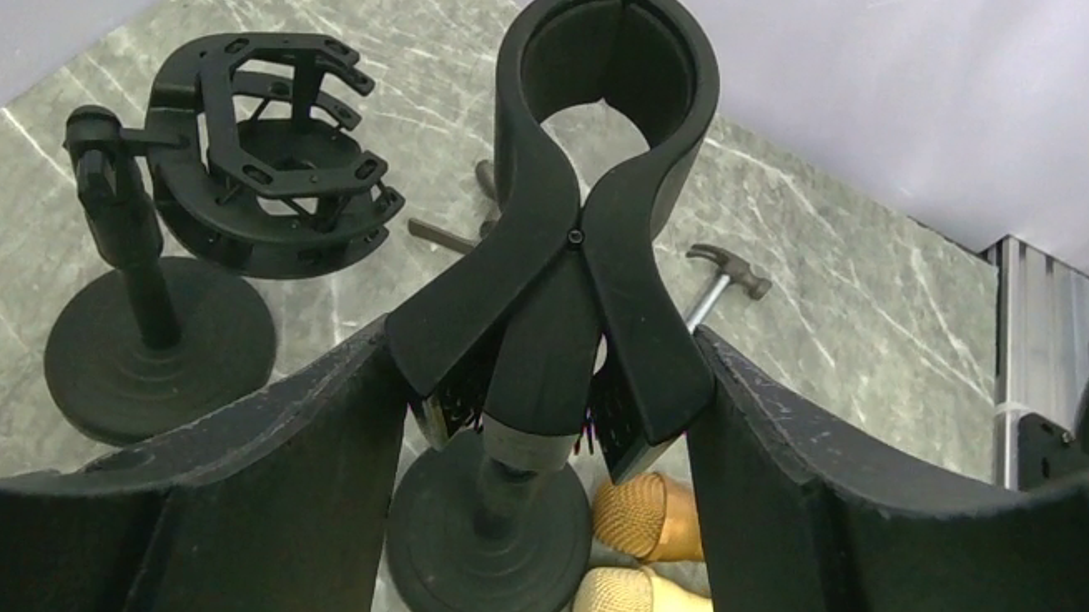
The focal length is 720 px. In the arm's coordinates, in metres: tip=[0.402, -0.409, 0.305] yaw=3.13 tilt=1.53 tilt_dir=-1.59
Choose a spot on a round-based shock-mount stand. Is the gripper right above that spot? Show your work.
Round-based shock-mount stand: pixel (491, 521)
Going straight down, the gripper lands at: (550, 335)
Error right in the image ≈ 0.033 m (measured in the arm's xy plane; from this camera angle, the point appears left of the landing spot)
Error up in the image ≈ 0.034 m (measured in the arm's xy plane; from this camera angle, the point appears below the landing spot)
Image right, in the arm's axes = (cos(yaw), sin(yaw)) = (cos(3.13), sin(3.13)) = (-1.000, 0.012)
Image up, in the arm's axes = (-sin(yaw), cos(yaw)) = (-0.012, -1.000)
Move = error right * image right + error up * image up = 0.033 * (-1.000, 0.012) + 0.034 * (-0.012, -1.000) = (-0.033, -0.034) m
New position = tip + move = (0.402, -0.409) + (-0.033, -0.034) = (0.369, -0.443) m
Length of the move = sqrt((-0.033)^2 + (-0.034)^2) = 0.047 m
Lined up (within 0.02 m)? 0.047 >= 0.02, so no
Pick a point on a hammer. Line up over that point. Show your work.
Hammer: pixel (735, 271)
Going straight down, the gripper lands at: (550, 335)
Error right in the image ≈ 0.199 m
Error up in the image ≈ 0.230 m
Image right, in the arm's axes = (cos(yaw), sin(yaw)) = (cos(3.13), sin(3.13)) = (-1.000, 0.012)
Image up, in the arm's axes = (-sin(yaw), cos(yaw)) = (-0.012, -1.000)
Move = error right * image right + error up * image up = 0.199 * (-1.000, 0.012) + 0.230 * (-0.012, -1.000) = (-0.202, -0.228) m
New position = tip + move = (0.402, -0.409) + (-0.202, -0.228) = (0.200, -0.637) m
Length of the move = sqrt((-0.202)^2 + (-0.228)^2) = 0.305 m
Lined up before moving (within 0.02 m)? 0.305 >= 0.02, so no
